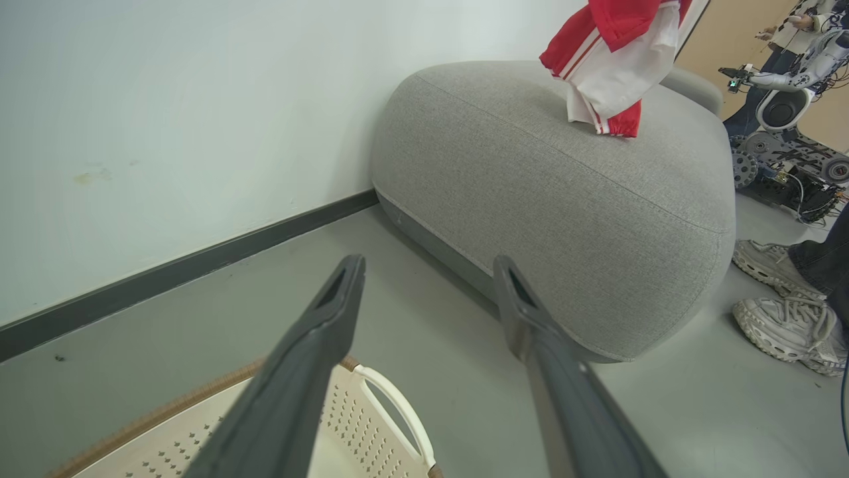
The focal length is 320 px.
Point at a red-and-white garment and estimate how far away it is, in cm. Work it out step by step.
Position in the image: (611, 67)
Edges: (562, 26), (663, 77)
Apparent size = sqrt((663 - 562)^2 + (77 - 26)^2) = 113 px
Actual size ≈ 13.4 cm
Distance = focal length * actual size / apparent size = 320 * 13.4 / 113 = 37.9 cm
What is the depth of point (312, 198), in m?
0.587
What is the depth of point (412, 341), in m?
0.514
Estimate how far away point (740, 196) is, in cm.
147.4
